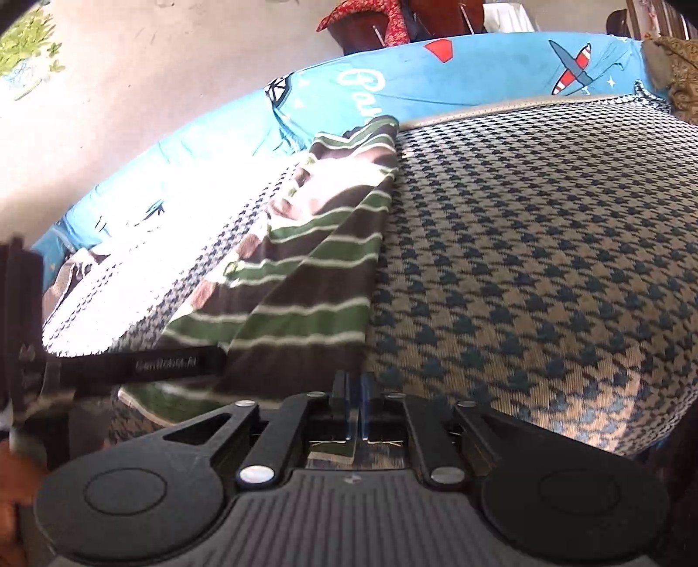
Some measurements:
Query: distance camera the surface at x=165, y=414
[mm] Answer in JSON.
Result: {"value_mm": 206}
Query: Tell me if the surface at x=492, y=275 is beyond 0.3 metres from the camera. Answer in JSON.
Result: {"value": false}
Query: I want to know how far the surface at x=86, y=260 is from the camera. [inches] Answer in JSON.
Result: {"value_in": 23.7}
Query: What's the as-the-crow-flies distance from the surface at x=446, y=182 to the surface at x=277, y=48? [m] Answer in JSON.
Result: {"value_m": 1.416}
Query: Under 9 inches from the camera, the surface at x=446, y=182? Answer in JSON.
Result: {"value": false}
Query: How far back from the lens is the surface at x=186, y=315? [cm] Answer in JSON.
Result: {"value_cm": 28.0}
